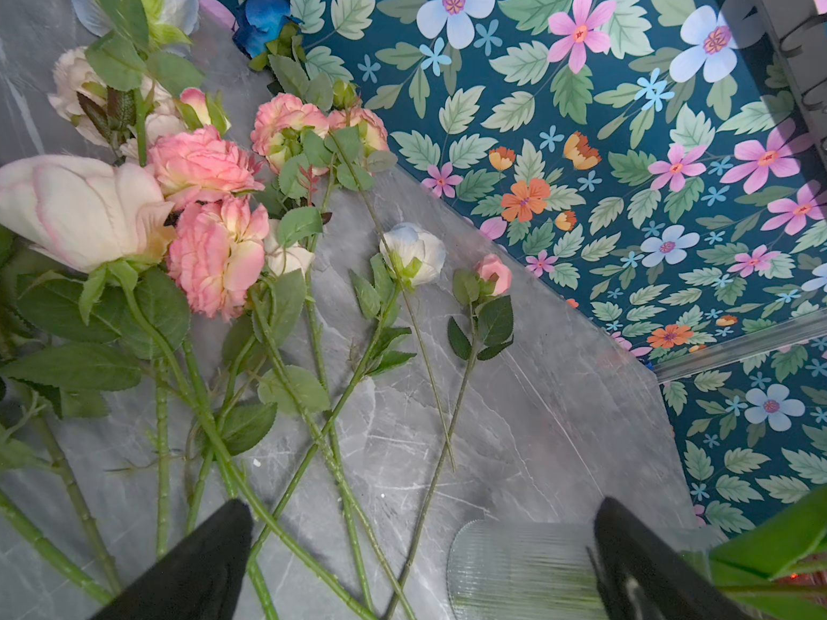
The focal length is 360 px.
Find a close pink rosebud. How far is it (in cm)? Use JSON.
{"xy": [494, 272], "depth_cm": 49.0}
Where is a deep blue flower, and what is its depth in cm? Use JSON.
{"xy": [262, 14], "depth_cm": 36.1}
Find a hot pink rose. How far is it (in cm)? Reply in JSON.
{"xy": [287, 116], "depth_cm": 33.6}
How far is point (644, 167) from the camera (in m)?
0.51
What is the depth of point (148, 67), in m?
0.25
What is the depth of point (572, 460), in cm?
50.1
